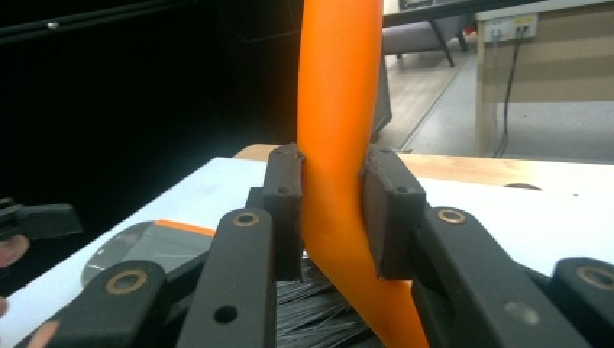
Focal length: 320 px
**What's the distance between the spot at (x=356, y=81) and the spot at (x=458, y=42)? Answer in m. Digits only.**
4.11

**I'd like the distance from the camera to the spot at (x=241, y=94). Answer in m. Digits only.**
1.44

**Give the depth of the spot at (x=122, y=203) relative to the camera. Answer in m. Digits only.**
1.09

